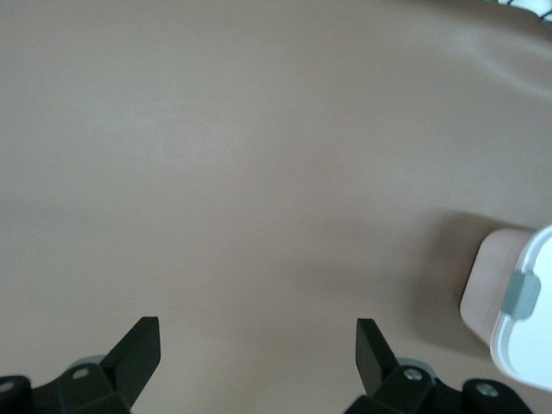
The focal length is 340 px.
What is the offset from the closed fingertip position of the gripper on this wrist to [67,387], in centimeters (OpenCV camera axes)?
(-5.3, -0.9, -6.5)

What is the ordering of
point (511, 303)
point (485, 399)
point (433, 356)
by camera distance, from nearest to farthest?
point (485, 399) < point (511, 303) < point (433, 356)

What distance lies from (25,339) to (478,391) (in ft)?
2.496

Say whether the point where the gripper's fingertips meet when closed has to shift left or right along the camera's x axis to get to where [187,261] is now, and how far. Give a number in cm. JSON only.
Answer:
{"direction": "left", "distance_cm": 15.5}

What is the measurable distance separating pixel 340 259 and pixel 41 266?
1.776 feet

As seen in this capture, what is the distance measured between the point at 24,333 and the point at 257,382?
440 mm

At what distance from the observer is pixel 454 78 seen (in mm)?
583

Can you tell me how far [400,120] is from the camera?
589 millimetres

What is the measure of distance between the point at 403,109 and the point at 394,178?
0.400 feet

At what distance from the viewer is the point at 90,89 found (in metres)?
0.571

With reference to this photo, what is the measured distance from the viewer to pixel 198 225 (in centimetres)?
59.9

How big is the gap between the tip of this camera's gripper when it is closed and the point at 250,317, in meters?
0.476

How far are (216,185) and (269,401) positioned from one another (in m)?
0.422

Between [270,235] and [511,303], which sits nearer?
[511,303]

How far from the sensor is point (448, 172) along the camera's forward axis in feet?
1.970

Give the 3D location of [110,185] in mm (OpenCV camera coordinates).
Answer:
(-297, -45, 588)

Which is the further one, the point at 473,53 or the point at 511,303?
the point at 473,53

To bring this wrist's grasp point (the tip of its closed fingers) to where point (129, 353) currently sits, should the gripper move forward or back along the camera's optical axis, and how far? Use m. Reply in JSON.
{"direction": "back", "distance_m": 0.042}

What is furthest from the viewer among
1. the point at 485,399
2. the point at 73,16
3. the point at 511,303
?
the point at 73,16

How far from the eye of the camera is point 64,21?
0.560m

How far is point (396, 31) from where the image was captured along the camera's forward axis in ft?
1.880

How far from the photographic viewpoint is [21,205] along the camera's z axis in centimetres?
58.8

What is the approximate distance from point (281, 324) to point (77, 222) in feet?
1.357

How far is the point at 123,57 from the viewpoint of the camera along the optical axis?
0.567 m

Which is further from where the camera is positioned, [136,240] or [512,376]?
[136,240]

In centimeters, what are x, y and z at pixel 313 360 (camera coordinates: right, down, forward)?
(6.6, 28.4, 63.0)

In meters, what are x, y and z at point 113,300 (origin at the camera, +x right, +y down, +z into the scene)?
(-0.303, 0.165, 0.609)
